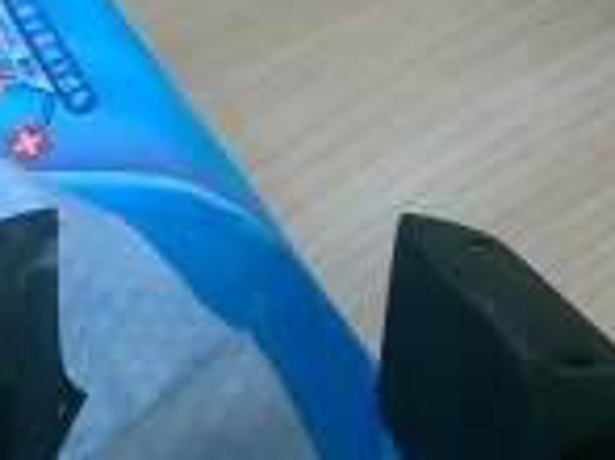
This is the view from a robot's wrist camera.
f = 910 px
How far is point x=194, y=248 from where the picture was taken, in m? Roughly 0.14 metres from the viewpoint.
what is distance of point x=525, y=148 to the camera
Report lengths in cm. Approximately 24 centimetres.
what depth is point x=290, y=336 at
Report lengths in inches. Around 6 inches.
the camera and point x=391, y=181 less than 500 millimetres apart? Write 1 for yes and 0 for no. 1
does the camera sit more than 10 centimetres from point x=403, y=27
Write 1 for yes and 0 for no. 1
